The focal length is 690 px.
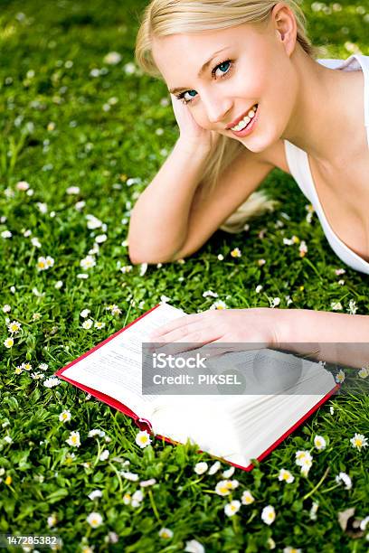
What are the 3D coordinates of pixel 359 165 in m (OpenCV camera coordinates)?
(0.69, -0.44, 2.74)

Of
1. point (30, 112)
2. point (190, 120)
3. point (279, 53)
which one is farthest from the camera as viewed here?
point (30, 112)

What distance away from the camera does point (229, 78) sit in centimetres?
229

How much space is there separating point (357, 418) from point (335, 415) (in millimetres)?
75

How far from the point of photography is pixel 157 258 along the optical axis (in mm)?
3234

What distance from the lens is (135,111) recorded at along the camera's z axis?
15.3 ft

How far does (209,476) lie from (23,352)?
39.2 inches

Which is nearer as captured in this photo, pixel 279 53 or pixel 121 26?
pixel 279 53

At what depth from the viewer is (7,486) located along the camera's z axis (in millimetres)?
2213

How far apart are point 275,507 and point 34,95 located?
363cm

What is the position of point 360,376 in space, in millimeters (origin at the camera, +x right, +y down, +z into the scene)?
(652, 371, 2562)

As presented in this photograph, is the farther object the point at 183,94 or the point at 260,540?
the point at 183,94

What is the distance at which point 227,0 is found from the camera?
2.23 m

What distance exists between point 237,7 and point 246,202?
1439 millimetres

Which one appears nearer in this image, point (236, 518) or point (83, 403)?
point (236, 518)

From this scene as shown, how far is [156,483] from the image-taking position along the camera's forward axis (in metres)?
2.20

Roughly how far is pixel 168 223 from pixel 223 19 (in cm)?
108

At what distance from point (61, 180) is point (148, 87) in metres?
1.28

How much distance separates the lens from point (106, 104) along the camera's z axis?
474cm

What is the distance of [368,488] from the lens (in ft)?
7.08

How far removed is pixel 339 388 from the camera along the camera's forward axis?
99.3 inches

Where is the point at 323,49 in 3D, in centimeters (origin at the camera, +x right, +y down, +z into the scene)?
(57, -93, 283)

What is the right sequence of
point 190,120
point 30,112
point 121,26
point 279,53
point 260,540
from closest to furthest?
point 260,540 < point 279,53 < point 190,120 < point 30,112 < point 121,26
